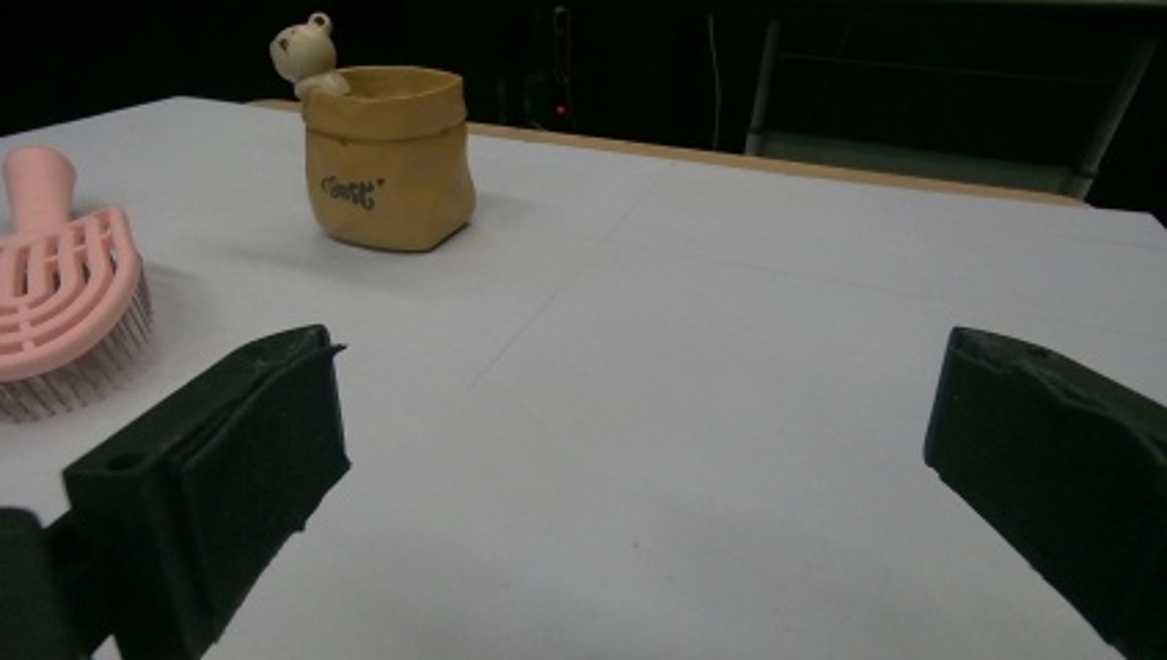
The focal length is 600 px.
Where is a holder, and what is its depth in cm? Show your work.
Pixel: (389, 158)
Opposite edges: (305, 163), (465, 155)
Size in pixels = √((465 - 305)² + (163 - 155)²) = 160 px
Physical size ≈ 7.7 cm
Depth = focal length · physical size / size in pixels = 600 · 7.7 / 160 = 28.9 cm
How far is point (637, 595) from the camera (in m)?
0.148
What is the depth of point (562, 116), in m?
2.074
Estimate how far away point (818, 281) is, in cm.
28.2
